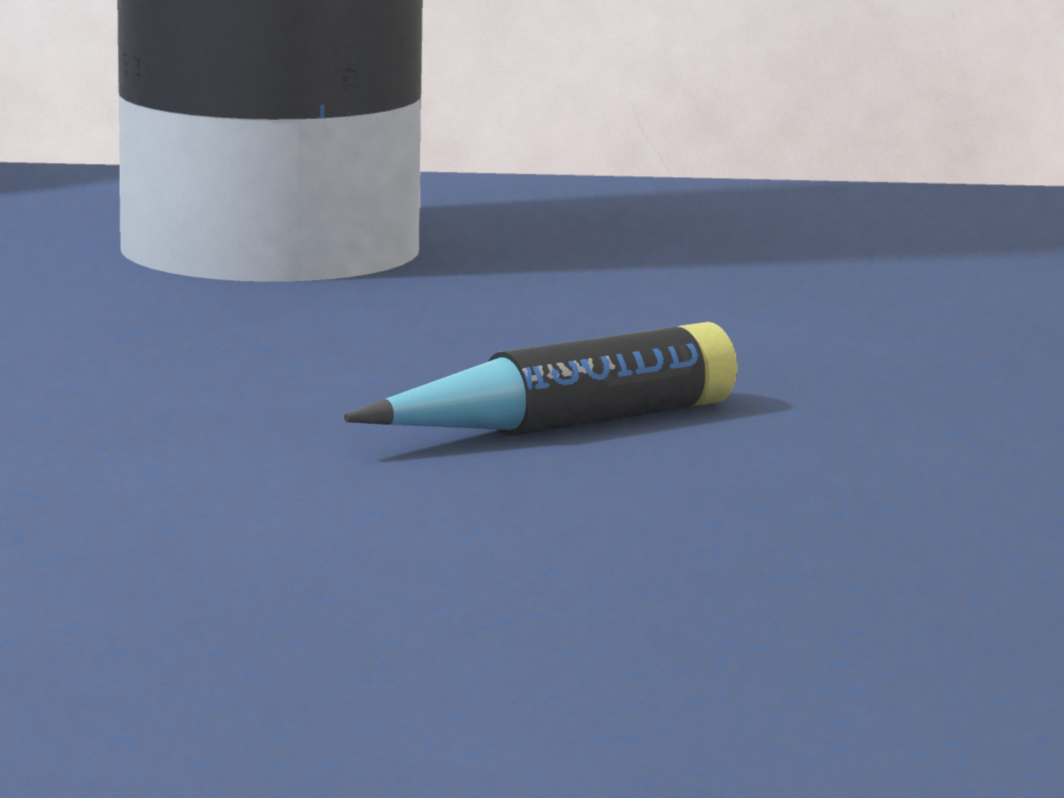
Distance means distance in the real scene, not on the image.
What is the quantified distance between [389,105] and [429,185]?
11.6cm

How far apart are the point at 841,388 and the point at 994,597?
0.456ft

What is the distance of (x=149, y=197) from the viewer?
0.765m

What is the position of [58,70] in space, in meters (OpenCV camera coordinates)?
(-0.164, -0.114, 1.076)

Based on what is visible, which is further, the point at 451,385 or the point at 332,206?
the point at 332,206

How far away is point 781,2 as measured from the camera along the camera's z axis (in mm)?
1069

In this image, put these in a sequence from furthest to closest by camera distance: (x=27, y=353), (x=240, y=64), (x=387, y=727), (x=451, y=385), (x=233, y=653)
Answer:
1. (x=240, y=64)
2. (x=27, y=353)
3. (x=451, y=385)
4. (x=233, y=653)
5. (x=387, y=727)

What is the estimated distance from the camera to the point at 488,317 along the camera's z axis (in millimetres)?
728

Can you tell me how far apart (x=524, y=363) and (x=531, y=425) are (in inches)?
0.50

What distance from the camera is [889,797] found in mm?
451

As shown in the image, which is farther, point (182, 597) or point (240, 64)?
point (240, 64)

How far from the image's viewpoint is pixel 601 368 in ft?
2.075

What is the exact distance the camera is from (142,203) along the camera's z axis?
76.8 cm

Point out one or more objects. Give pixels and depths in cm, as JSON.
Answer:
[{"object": "marker", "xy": [572, 383], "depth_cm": 62.8}]

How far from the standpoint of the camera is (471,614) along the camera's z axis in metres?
0.524

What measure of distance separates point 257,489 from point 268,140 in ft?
0.584

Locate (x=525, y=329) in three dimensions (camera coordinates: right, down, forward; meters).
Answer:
(-0.002, -0.016, 0.718)

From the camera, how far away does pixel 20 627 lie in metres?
0.513
